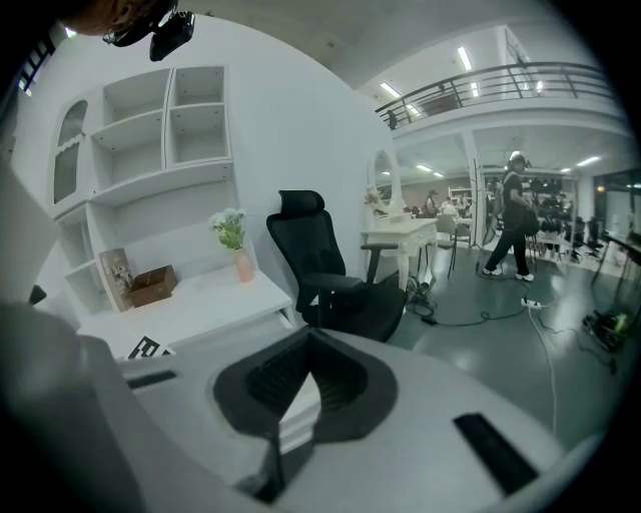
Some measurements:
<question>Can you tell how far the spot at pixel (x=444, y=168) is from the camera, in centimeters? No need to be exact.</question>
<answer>282 centimeters</answer>
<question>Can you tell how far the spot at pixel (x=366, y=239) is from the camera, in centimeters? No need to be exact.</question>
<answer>139 centimeters</answer>
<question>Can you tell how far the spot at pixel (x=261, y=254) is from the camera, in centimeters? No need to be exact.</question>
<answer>85 centimeters</answer>
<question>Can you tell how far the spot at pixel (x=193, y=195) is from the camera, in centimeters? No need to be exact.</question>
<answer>64 centimeters</answer>
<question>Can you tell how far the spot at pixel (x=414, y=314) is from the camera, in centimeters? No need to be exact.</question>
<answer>117 centimeters</answer>
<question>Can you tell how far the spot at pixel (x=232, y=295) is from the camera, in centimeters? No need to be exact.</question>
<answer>45 centimeters</answer>
